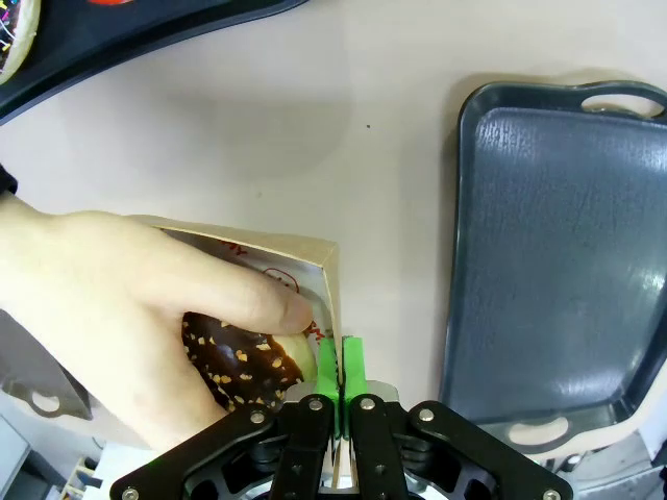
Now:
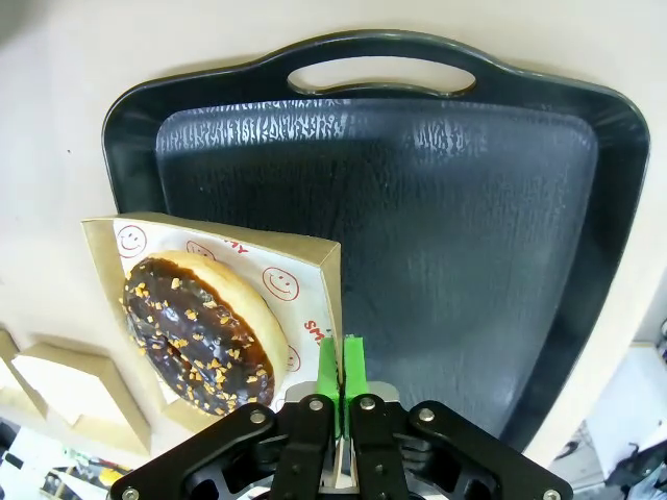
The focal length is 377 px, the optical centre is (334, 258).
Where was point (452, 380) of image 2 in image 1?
[622, 315]
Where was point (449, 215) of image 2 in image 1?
[639, 190]
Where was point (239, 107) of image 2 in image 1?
[540, 111]
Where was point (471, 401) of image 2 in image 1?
[628, 334]
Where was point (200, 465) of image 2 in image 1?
on the gripper
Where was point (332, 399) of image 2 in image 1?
on the gripper
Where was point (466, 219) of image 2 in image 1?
[646, 193]
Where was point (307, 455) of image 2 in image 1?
on the gripper
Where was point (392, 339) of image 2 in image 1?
[597, 282]
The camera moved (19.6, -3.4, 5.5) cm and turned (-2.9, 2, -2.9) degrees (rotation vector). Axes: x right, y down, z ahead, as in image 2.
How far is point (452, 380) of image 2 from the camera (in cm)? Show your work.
Same point in image 1: (622, 315)
Lens distortion: too large to triangulate
Depth by eye ≈ 26.7 cm
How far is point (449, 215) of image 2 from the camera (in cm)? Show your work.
Same point in image 1: (639, 190)
Lens distortion: too large to triangulate
Depth by eye ≈ 19.9 cm
